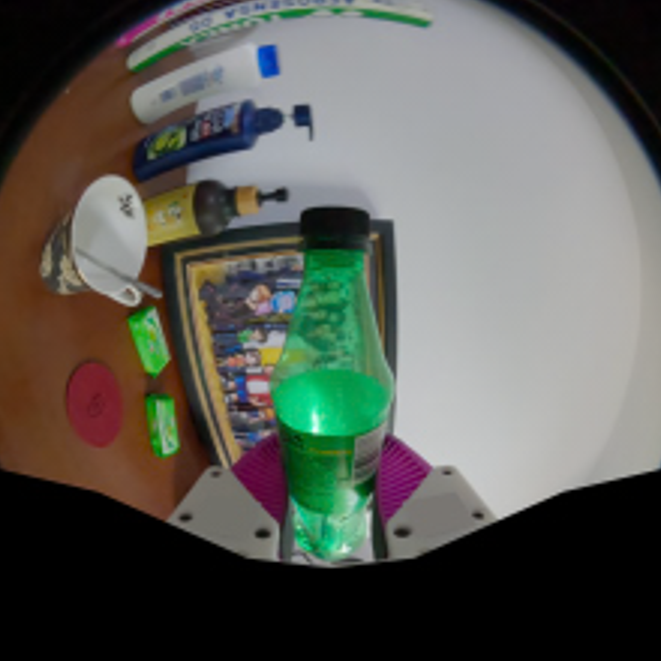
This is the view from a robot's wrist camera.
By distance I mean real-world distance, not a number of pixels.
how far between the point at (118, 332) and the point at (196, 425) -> Approx. 22.8 cm
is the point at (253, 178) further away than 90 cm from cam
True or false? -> False
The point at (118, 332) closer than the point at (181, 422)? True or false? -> True
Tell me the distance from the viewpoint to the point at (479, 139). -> Approx. 37.1 cm
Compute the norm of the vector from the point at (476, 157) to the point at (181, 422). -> Approx. 73.6 cm
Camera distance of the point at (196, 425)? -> Approx. 39.3 cm
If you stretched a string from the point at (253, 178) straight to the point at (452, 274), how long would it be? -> Approx. 39.7 cm
